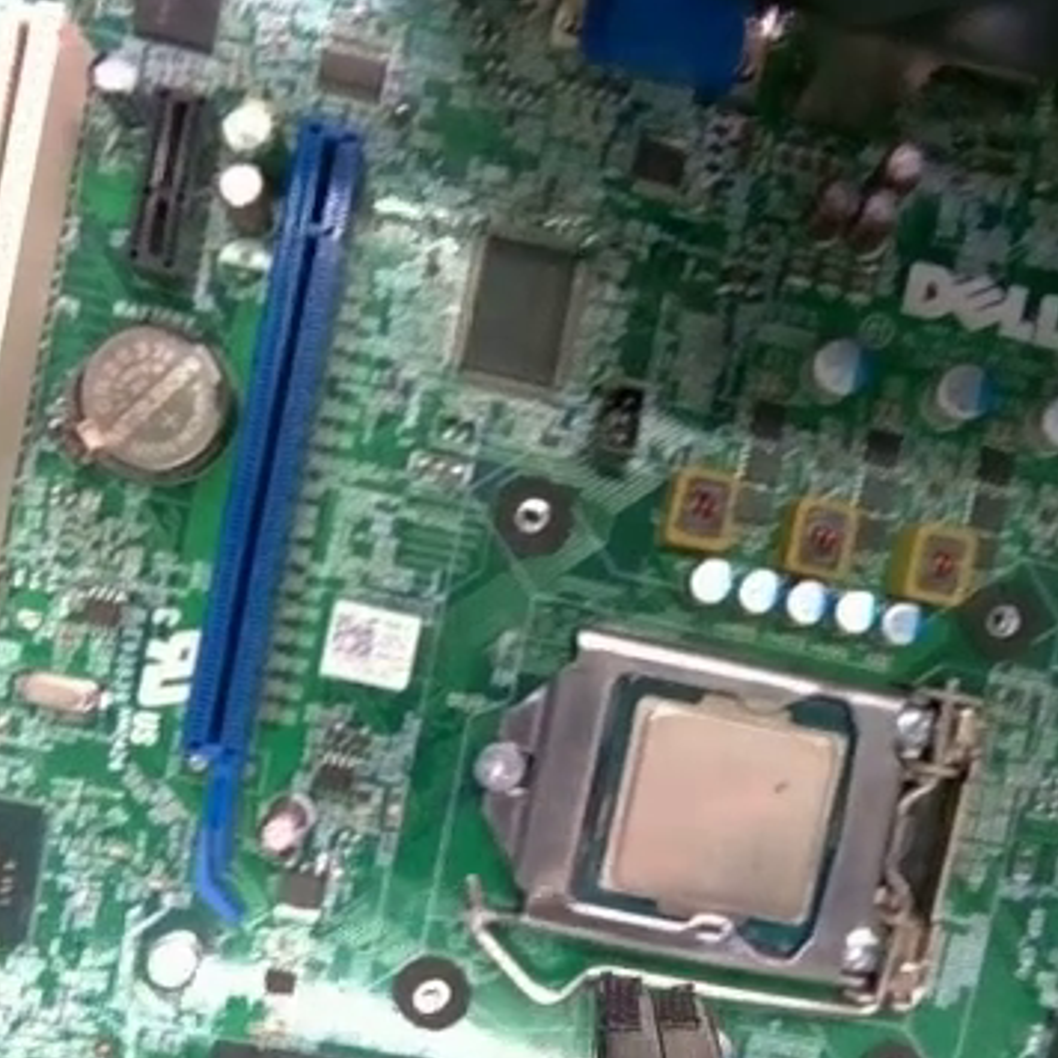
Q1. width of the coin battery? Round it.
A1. 0.02 m

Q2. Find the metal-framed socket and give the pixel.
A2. (899, 848)

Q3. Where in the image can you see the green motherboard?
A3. (545, 459)

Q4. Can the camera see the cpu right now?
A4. yes

